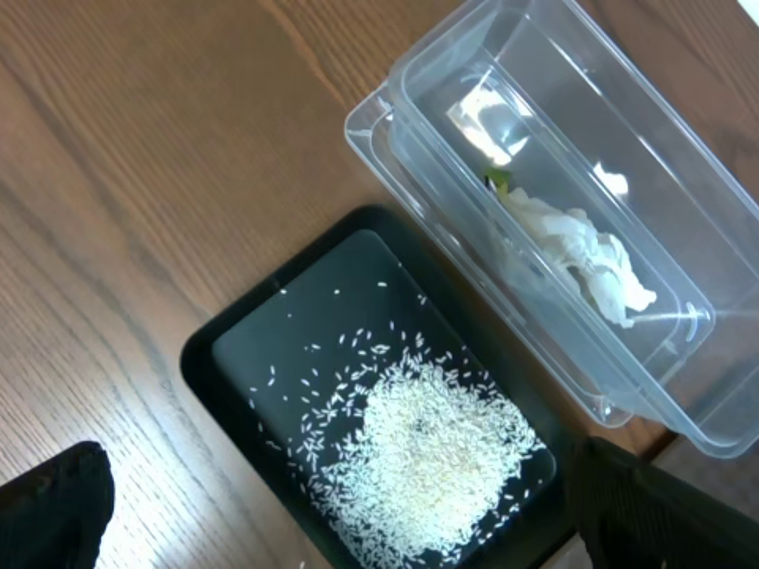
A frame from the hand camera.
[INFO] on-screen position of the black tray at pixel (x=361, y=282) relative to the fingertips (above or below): above
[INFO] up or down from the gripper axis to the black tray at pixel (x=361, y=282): down
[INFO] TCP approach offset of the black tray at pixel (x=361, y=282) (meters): 0.290
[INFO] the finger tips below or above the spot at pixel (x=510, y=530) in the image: above
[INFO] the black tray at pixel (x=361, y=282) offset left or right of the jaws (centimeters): right: 1.9
